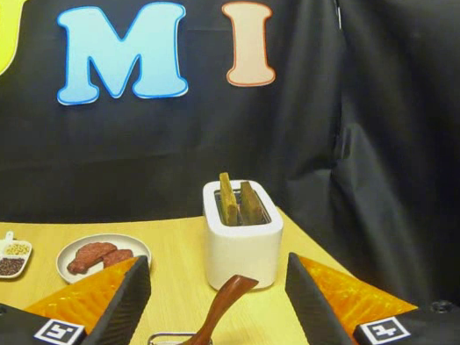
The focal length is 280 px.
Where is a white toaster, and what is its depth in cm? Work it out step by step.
Location: (241, 234)
Opposite edges: (206, 231), (282, 231)
Size in pixels = 282 - 206 = 76 px
Actual size: about 11.7 cm
Depth = focal length * actual size / size in pixels = 280 * 11.7 / 76 = 43.1 cm
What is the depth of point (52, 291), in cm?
39.3
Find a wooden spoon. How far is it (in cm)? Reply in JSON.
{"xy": [201, 343], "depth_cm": 22.4}
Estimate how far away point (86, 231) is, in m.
0.62
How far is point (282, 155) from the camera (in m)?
0.94
